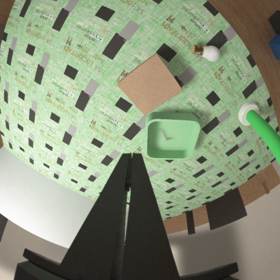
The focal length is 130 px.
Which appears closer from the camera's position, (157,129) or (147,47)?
(147,47)

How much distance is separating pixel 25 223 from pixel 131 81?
35.58 inches

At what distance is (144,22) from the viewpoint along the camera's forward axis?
0.230 meters

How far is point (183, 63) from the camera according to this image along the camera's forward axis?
0.959 ft

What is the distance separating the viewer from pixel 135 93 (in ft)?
1.012

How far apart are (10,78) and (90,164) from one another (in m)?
0.537

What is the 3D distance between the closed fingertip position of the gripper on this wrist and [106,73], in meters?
0.302

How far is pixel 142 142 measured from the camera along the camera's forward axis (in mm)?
472

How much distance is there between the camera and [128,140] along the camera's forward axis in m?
0.470

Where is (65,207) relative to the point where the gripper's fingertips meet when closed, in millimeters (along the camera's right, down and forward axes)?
(-479, 423, 570)

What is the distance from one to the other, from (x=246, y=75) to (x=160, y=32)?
28.4cm

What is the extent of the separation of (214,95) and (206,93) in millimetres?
30

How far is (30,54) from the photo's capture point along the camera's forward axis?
262 millimetres

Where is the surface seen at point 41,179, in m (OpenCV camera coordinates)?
(-0.659, 0.264, 0.683)

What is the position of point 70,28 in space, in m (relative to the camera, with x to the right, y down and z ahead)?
(-0.193, -0.303, 0.232)

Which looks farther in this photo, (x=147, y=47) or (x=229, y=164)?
(x=229, y=164)

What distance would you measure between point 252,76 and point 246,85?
0.136 feet

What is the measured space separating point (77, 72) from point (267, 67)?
4.993 ft

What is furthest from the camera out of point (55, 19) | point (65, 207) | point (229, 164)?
point (65, 207)

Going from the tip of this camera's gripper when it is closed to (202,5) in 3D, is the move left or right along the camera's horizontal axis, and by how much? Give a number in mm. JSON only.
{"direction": "right", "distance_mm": 159}

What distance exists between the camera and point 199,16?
0.200m

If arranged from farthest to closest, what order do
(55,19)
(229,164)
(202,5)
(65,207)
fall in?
(65,207) > (229,164) > (55,19) > (202,5)

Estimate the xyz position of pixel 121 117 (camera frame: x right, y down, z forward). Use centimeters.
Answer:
(-5.7, -7.2, 41.1)

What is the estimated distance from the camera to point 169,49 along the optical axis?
0.273m

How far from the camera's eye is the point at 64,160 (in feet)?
1.899

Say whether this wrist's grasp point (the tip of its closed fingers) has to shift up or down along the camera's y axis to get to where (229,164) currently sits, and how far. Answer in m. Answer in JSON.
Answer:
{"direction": "down", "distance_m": 0.106}
